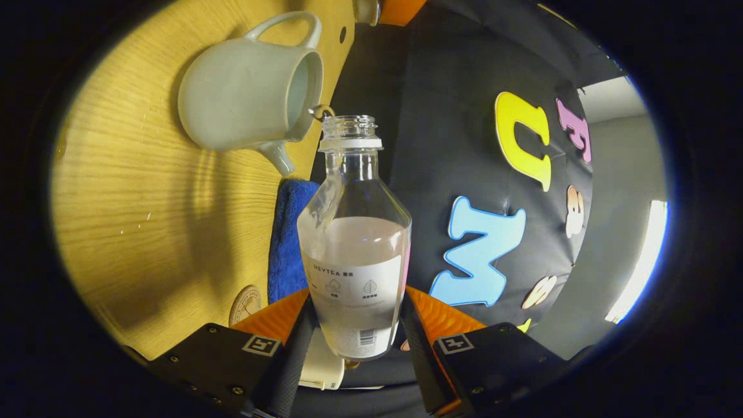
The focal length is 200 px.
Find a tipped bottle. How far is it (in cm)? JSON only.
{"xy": [354, 247], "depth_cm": 8.4}
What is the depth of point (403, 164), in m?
0.42
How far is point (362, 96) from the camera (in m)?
0.42
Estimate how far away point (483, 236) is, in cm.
44.8
